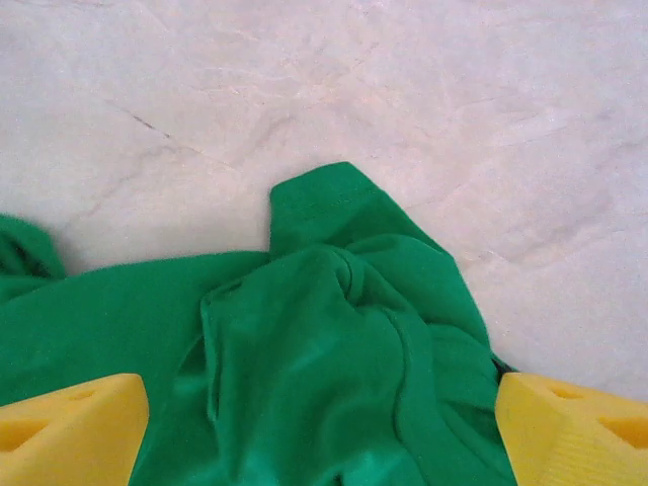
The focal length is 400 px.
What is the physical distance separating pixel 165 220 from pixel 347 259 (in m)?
0.085

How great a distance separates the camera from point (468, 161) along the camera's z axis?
0.224 meters

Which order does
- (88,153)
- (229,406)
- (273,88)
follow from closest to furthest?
(229,406) < (88,153) < (273,88)

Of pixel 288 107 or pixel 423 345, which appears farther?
pixel 288 107

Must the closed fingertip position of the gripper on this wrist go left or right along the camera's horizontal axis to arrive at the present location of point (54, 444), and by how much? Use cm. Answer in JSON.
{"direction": "left", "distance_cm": 4.3}

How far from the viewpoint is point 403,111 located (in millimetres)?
211

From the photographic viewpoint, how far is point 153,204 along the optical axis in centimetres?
17.7

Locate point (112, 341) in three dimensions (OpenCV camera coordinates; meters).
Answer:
(-0.077, 0.037, 0.148)

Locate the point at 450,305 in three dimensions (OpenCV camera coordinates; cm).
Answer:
(6.2, 2.9, 18.8)

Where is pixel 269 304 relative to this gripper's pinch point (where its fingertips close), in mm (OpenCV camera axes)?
(-19, -12, 60)

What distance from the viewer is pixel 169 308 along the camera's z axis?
6.23 inches

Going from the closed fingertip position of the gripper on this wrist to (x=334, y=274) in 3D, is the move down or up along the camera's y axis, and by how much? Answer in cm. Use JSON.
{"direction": "up", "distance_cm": 2.4}

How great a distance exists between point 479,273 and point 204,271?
0.502 ft

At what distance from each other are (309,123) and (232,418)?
0.450 feet

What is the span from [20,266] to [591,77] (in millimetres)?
327

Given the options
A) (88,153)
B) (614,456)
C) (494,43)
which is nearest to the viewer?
(614,456)

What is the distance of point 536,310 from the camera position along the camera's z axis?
0.240m

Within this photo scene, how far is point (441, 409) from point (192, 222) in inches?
5.54

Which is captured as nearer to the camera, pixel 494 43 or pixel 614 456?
pixel 614 456

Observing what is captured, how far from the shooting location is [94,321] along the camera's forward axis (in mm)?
147

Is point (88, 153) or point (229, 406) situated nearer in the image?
point (229, 406)

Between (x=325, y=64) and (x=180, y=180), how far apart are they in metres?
0.092

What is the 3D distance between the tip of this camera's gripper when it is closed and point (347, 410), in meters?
0.058

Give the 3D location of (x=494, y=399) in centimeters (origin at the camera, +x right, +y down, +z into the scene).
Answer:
(8.3, 7.3, 18.6)

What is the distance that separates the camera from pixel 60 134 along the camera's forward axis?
0.166 meters

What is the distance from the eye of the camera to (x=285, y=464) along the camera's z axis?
0.456ft

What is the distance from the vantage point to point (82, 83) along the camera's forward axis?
0.550ft
